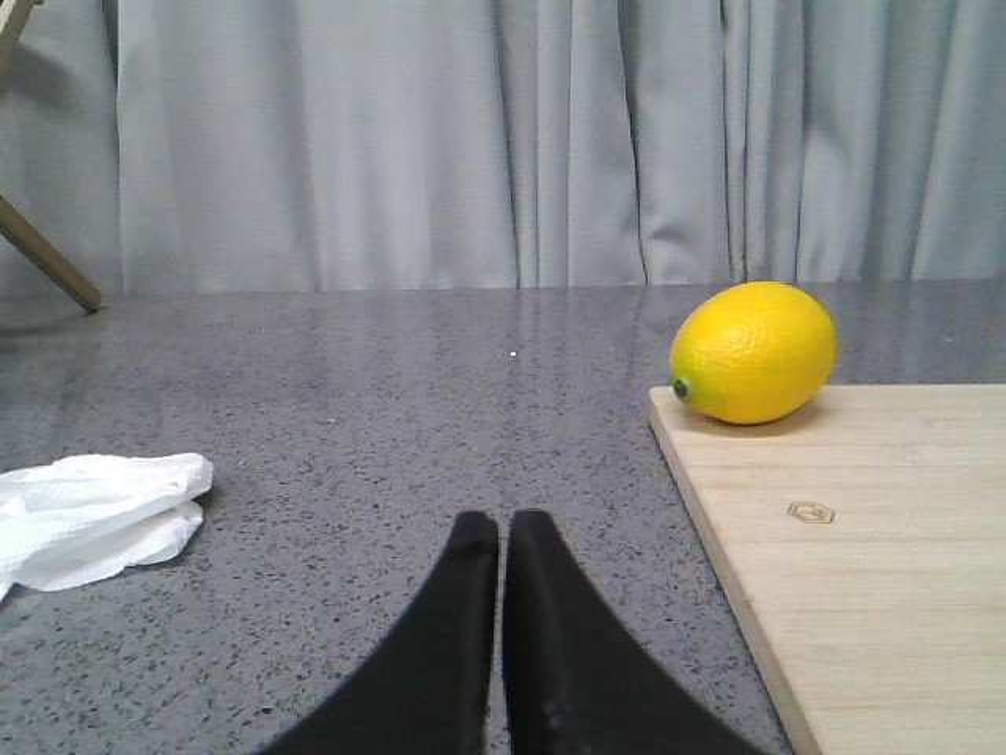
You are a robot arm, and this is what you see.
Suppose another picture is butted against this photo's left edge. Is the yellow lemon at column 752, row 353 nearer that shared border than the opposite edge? no
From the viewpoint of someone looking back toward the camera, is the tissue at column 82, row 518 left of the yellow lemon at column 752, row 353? no
